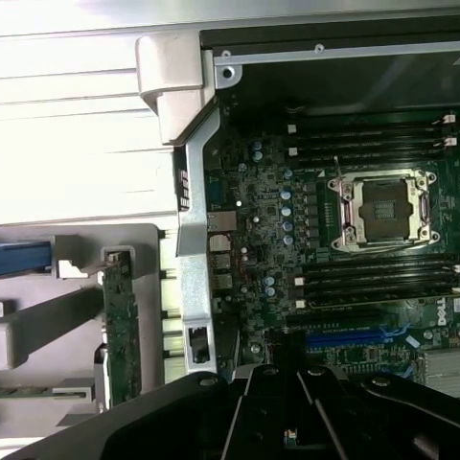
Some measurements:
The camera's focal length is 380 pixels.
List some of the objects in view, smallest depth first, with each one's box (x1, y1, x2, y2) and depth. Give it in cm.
1. green circuit board: [103, 251, 141, 407], 31.0 cm
2. black RAM slot: [290, 117, 448, 138], 34.0 cm
3. black RAM slot: [304, 279, 458, 300], 34.4 cm
4. black RAM slot: [303, 263, 453, 285], 34.4 cm
5. black RAM slot: [288, 135, 444, 155], 34.6 cm
6. black RAM slot: [287, 131, 446, 147], 34.7 cm
7. black RAM slot: [288, 127, 446, 145], 34.7 cm
8. black RAM slot: [307, 287, 459, 310], 34.8 cm
9. black RAM slot: [288, 143, 446, 160], 34.8 cm
10. black RAM slot: [289, 150, 443, 170], 34.8 cm
11. silver CPU socket: [328, 169, 440, 253], 34.9 cm
12. blue plastic part: [307, 324, 410, 348], 35.0 cm
13. black RAM slot: [302, 272, 458, 296], 35.2 cm

